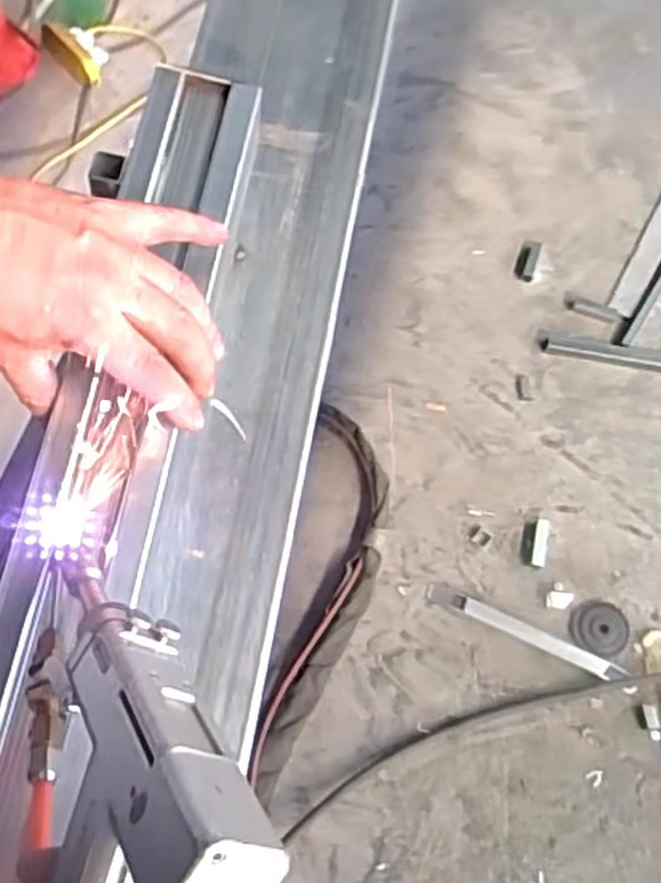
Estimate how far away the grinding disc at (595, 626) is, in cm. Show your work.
Edge pixels: (567, 629), (630, 629)
Real size ≈ 10.3 cm
Apparent size = 630 − 567 = 63 px
Focal length ≈ 840 px
Depth = focal length × real size ÷ apparent size = 840 × 10.3 ÷ 63 = 137.3 cm
